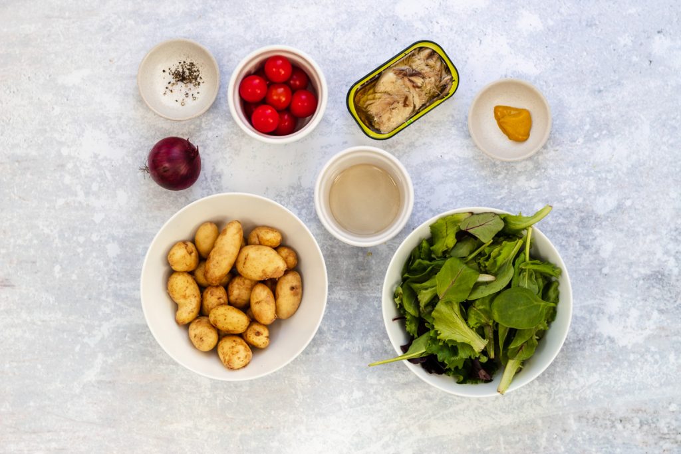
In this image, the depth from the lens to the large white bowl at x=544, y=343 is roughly 83.1 centimetres.
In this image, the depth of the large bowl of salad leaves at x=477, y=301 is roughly 80.3 centimetres.
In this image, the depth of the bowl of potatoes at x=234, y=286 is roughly 86.0 centimetres.
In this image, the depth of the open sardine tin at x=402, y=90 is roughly 87.4 centimetres.
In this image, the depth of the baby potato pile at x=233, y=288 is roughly 86.0 centimetres.
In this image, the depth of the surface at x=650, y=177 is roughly 92.2 centimetres.
